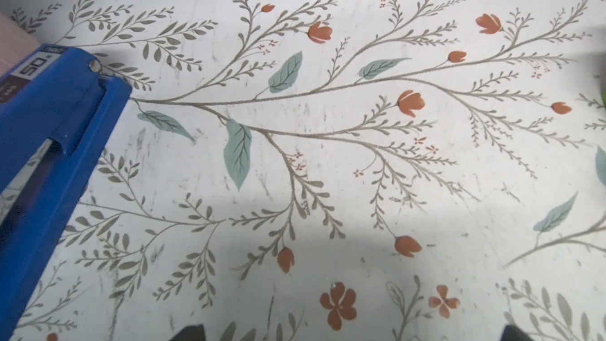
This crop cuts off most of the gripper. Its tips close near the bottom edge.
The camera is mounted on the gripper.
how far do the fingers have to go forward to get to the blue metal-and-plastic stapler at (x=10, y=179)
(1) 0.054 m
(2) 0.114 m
(1) 0.054 m
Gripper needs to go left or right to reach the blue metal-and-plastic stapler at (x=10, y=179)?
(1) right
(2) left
(2) left
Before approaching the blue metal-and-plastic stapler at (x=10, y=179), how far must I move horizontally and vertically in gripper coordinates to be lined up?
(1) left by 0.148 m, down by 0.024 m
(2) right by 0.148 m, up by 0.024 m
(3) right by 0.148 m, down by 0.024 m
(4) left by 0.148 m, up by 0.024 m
(4) left by 0.148 m, up by 0.024 m
